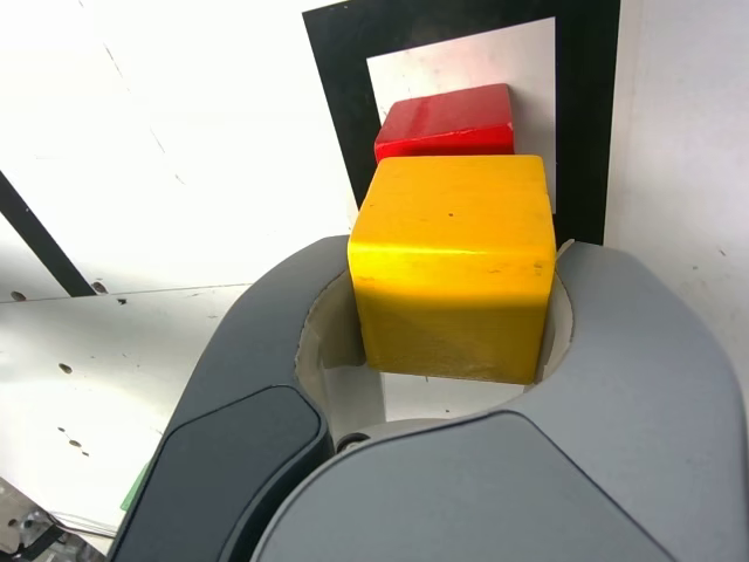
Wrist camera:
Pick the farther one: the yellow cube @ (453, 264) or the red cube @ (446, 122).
the red cube
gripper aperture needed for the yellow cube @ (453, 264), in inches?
about 1.6 inches
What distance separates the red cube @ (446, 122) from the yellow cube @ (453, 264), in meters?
about 0.063 meters
